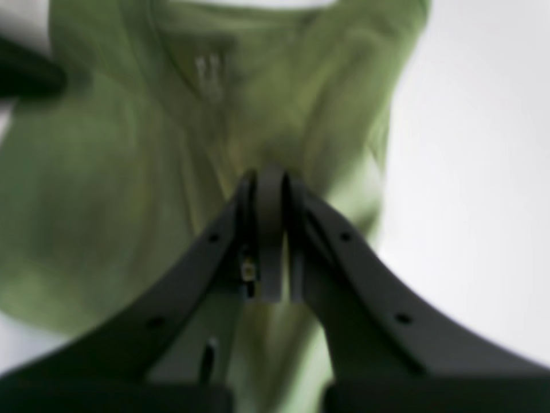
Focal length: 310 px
the point at (135, 316) compared to the point at (510, 398), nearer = The point at (510, 398)
the point at (162, 296) distance to camera = 6.4 cm
the point at (467, 343) observed depth = 5.1 cm
